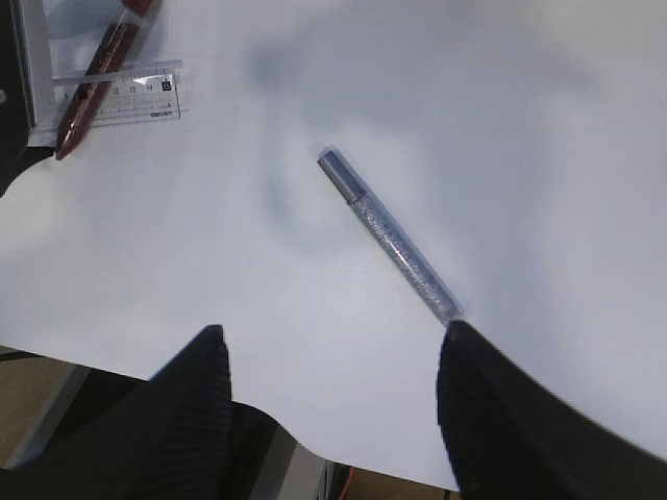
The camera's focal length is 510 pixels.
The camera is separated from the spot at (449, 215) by 0.307 meters.
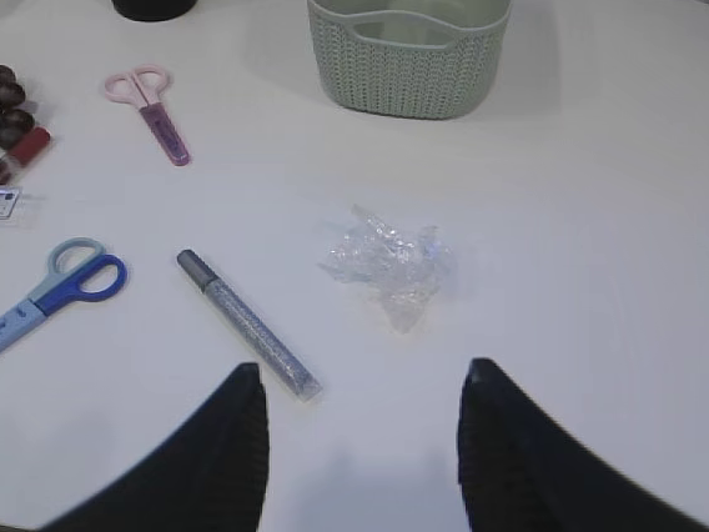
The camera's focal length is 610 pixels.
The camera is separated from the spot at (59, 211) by 0.433 meters.
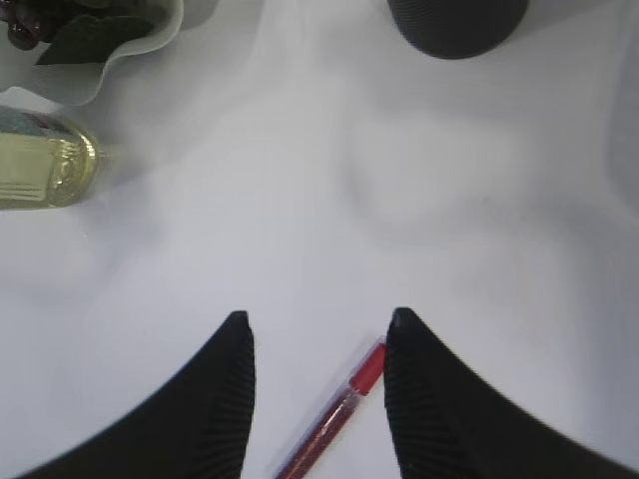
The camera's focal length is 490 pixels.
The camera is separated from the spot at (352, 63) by 0.306 meters.
